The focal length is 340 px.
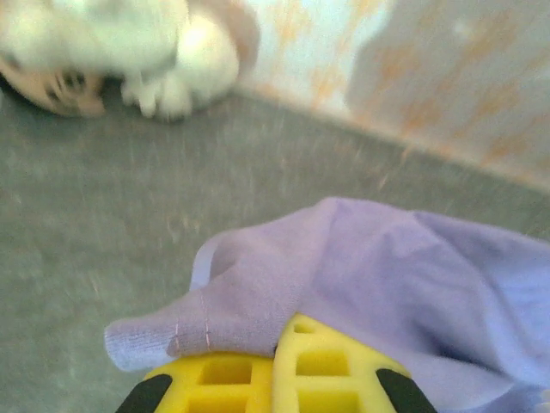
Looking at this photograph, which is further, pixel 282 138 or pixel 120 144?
pixel 282 138

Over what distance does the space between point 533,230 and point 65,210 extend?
59.8 cm

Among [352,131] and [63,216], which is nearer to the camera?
[63,216]

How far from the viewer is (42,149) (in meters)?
0.357

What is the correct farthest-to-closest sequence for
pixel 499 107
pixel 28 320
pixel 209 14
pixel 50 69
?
pixel 499 107
pixel 209 14
pixel 50 69
pixel 28 320

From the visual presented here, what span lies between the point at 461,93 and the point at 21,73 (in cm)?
50.0

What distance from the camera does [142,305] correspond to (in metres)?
0.310

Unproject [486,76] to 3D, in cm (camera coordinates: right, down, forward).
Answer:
(26.4, -16.0, 40.9)

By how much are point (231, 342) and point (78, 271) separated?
292 mm

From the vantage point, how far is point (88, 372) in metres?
0.276

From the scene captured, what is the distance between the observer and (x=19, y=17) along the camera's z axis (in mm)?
268

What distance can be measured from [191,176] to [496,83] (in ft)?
1.277

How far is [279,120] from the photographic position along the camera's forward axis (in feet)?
1.506

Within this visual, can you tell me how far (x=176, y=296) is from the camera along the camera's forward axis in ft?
1.053

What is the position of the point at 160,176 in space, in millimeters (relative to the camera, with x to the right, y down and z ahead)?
(-123, -34, 376)

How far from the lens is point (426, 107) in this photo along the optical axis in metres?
0.459

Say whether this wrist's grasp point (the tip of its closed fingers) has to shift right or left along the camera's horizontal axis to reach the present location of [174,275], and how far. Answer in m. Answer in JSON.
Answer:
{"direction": "left", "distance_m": 0.095}

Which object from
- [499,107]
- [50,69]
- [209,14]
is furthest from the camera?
[499,107]

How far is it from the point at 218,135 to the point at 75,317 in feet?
0.820

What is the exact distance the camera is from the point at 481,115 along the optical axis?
0.455 m

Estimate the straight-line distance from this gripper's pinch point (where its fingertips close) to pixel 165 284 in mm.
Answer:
255

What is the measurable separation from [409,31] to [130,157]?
0.348m

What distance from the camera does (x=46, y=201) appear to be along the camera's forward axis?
0.333m

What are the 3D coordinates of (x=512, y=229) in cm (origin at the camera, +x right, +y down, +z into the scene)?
(33.9, 3.1, 46.9)

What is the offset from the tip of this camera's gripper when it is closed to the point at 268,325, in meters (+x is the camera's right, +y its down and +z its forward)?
(-0.002, -0.007, -0.016)

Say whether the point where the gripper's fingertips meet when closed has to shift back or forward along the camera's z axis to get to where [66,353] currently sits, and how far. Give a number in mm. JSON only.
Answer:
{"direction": "forward", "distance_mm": 185}

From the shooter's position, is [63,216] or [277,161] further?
[277,161]
